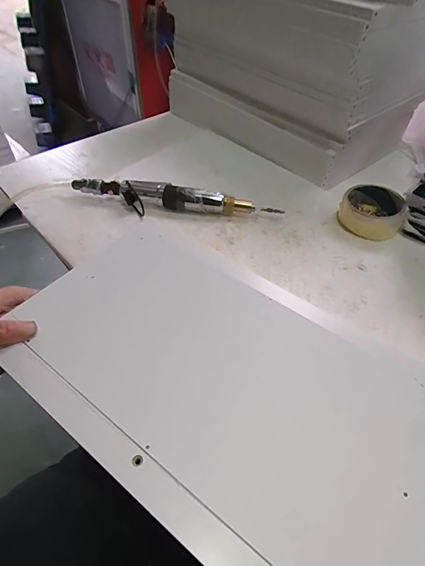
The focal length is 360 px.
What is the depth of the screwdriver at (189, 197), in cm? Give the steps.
Edge pixels: (86, 193), (281, 210)
True size across the line of sight ≈ 29.2 cm
Size in pixels = sqrt((281 - 86)^2 + (210 - 193)^2) = 196 px
Depth = focal length * true size / size in pixels = 360 * 29.2 / 196 = 53.6 cm
